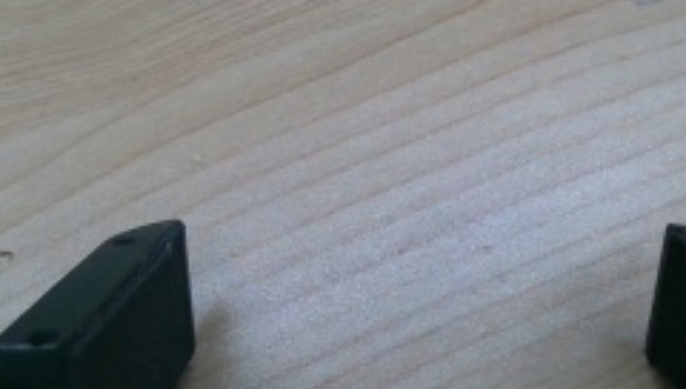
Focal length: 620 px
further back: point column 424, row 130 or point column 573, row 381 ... point column 424, row 130
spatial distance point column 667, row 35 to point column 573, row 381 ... 8.5 centimetres
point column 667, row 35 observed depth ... 14.0 centimetres
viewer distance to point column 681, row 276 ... 8.0 centimetres
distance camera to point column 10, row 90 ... 13.5 centimetres
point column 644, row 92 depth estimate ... 13.2 centimetres
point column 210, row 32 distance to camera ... 14.2 centimetres
